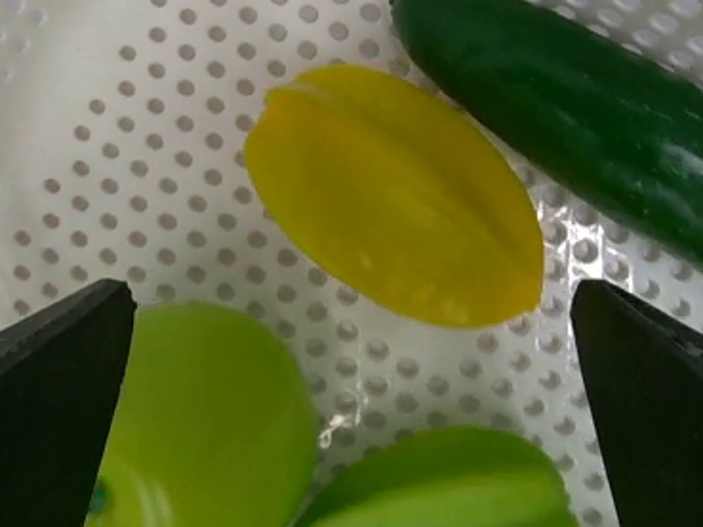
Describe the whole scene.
Several smooth, shiny pieces of what look like toy or real produce lie on a white surface covered in small round holes or dimples. There is a ridged yellow one, a long dark green one, a rounded light green one and a ridged green one partly cut off at the bottom. Two dark gripper fingers reach in from the left and right edges.
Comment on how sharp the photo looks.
The photo is somewhat soft and slightly blurry, though the main shapes are still clear.
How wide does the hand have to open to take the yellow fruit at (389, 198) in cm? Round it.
The width across the yellow fruit at (389, 198) works out to 6 centimetres.
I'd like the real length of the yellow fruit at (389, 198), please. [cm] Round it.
At full length, the yellow fruit at (389, 198) measures close to 9 centimetres.
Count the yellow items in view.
Just one
